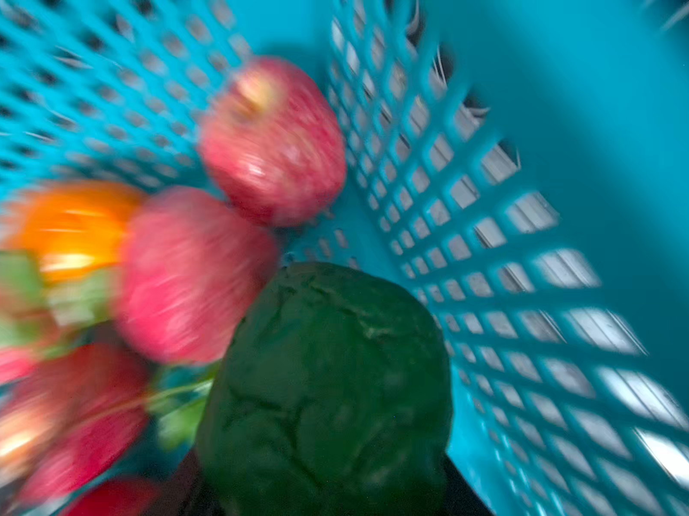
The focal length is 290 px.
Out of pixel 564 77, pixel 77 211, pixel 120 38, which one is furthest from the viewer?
pixel 77 211

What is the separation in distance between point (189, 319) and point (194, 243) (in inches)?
1.09

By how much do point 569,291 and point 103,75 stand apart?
6.53 inches

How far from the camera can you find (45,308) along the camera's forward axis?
117mm

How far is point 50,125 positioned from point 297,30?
112 mm

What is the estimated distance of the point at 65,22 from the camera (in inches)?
3.34

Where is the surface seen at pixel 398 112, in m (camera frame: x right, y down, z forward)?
(0.017, -0.045, 0.097)

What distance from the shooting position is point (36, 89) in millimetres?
96

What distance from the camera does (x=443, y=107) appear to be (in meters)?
0.075

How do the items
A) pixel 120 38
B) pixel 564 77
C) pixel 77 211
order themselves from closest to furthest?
pixel 564 77 → pixel 120 38 → pixel 77 211

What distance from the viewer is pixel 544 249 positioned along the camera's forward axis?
0.069m

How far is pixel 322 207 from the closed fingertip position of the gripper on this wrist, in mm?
78

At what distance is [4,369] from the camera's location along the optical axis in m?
0.112

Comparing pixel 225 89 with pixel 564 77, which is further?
pixel 225 89

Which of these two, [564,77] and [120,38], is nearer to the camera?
[564,77]

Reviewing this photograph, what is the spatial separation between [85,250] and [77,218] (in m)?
0.014

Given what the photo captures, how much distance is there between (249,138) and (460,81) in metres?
0.075

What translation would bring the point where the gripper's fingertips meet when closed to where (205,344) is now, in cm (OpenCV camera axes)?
(-4.5, -1.5, 1.7)

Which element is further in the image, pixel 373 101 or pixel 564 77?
pixel 373 101

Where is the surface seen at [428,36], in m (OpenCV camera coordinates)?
(0.020, -0.049, 0.069)

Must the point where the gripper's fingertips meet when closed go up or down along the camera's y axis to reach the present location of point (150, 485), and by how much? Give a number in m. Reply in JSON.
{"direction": "down", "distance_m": 0.059}

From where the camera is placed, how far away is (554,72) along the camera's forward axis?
51mm

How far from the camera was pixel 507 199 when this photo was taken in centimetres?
7.1

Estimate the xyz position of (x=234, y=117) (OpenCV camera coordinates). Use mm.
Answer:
(-44, -52, 109)

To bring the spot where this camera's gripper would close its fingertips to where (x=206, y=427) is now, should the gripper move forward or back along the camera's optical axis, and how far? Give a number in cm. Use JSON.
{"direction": "back", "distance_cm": 3.1}

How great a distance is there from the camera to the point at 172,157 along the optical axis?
0.483ft
